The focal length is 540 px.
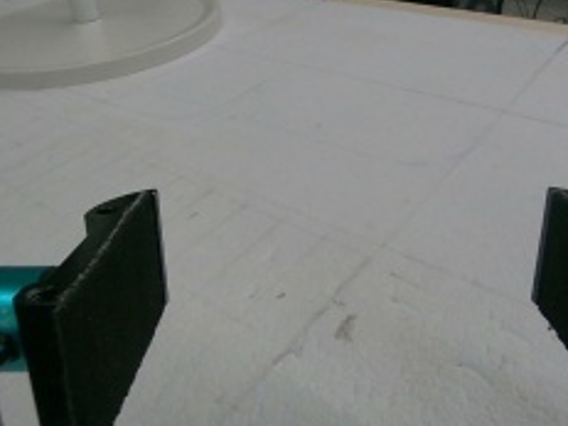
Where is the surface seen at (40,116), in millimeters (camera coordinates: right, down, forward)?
(-139, -55, 307)

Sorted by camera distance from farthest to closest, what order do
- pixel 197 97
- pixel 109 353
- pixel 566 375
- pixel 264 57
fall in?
pixel 264 57, pixel 197 97, pixel 566 375, pixel 109 353

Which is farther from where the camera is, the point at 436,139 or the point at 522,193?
the point at 436,139

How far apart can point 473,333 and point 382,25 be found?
290 mm

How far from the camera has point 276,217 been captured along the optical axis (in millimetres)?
214

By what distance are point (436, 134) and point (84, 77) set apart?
0.222 meters

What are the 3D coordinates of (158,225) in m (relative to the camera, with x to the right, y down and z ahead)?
(-0.025, 0.002, 0.109)

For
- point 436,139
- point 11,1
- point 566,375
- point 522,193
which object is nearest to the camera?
point 566,375

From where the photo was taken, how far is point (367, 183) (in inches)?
9.00

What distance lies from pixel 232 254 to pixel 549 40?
27.8cm

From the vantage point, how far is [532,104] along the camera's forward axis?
27.6cm

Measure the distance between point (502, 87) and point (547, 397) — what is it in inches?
7.90

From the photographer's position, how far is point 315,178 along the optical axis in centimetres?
23.4

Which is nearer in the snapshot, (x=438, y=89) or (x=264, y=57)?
(x=438, y=89)

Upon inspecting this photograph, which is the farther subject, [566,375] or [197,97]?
[197,97]

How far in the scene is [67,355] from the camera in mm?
67

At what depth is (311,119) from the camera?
28.0 cm

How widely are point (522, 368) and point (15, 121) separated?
0.284 meters

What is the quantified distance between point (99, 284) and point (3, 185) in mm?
201

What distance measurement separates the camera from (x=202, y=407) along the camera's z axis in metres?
0.147

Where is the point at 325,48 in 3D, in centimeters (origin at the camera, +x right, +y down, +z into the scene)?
(2.9, -11.3, 36.2)

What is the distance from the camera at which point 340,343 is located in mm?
161

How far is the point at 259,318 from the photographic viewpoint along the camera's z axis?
0.172m
